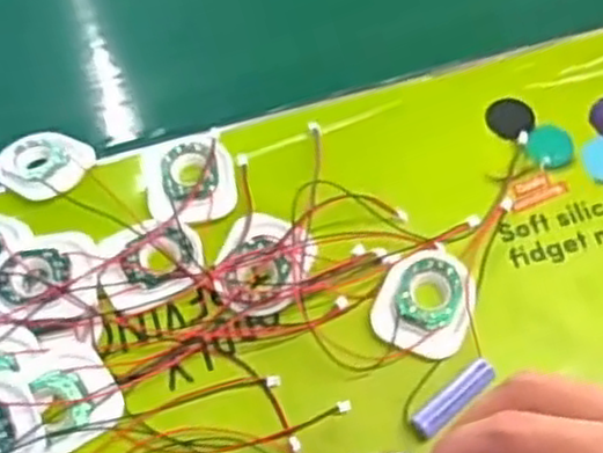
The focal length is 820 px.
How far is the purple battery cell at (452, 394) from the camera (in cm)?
40.4
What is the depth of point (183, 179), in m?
0.460
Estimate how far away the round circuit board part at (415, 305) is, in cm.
43.1
